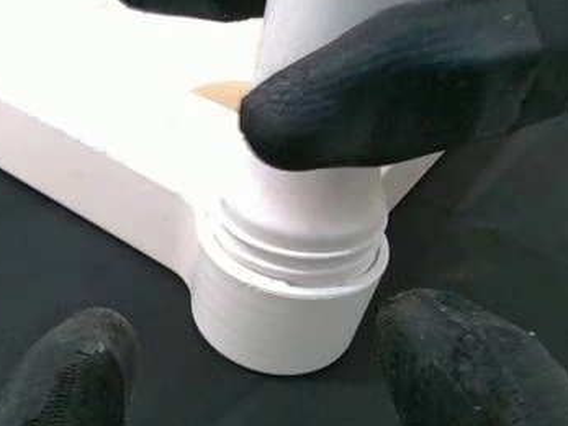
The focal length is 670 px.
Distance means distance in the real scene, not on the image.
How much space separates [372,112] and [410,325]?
3.6 cm

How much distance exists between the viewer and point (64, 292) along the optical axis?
0.675ft

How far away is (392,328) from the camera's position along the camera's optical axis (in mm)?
94

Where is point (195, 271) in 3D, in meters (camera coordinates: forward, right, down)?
(0.200, -0.027, 0.018)

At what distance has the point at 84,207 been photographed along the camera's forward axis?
0.239m

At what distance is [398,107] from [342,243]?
6.9 cm

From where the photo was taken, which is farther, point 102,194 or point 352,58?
point 102,194

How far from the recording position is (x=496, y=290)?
256mm

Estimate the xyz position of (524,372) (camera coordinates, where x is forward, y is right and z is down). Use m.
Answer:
(0.073, 0.025, 0.017)

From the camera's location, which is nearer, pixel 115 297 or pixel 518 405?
pixel 518 405

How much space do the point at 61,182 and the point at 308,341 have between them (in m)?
0.115

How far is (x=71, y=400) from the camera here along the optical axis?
0.072m

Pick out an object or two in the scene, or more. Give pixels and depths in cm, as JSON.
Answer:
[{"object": "threaded corner socket", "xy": [284, 321], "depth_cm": 18.2}]

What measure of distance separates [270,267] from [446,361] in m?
0.098

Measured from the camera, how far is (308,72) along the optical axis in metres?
0.109

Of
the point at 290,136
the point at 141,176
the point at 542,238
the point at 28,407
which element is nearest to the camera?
the point at 28,407

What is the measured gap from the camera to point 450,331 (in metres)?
0.083

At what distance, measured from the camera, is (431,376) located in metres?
0.081
